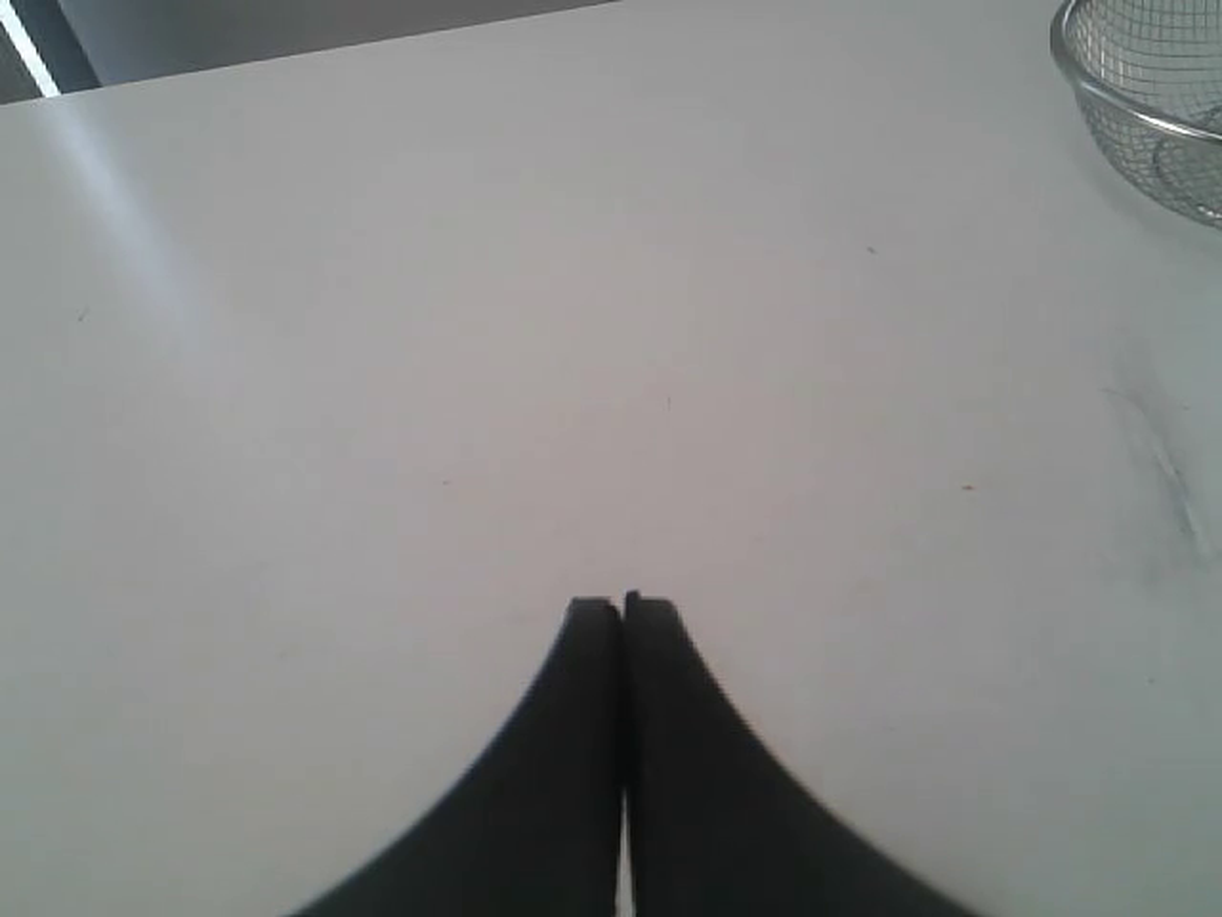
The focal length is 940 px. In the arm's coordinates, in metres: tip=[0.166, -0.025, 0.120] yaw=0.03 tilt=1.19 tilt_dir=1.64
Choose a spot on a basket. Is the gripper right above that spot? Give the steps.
Basket: at (1138, 62)
Going straight down, the gripper lands: below the picture
Gap right in the picture ≈ 0.229 m
Gap up in the picture ≈ 0.352 m
Picture right, in the arm's axes = (cos(yaw), sin(yaw)) = (cos(0.03), sin(0.03)) = (1.000, 0.030)
Picture up, in the arm's axes = (-sin(yaw), cos(yaw)) = (-0.030, 1.000)
Move = gap right × picture right + gap up × picture up = 0.229 × (1.000, 0.030) + 0.352 × (-0.030, 1.000) = (0.218, 0.359) m
Target = tip + move = (0.166, -0.025) + (0.218, 0.359) = (0.384, 0.334) m
Length of the move = √(0.218² + 0.359²) = 0.420 m
Lined up (within 0.02 m)? 0.420 ≥ 0.02, so no
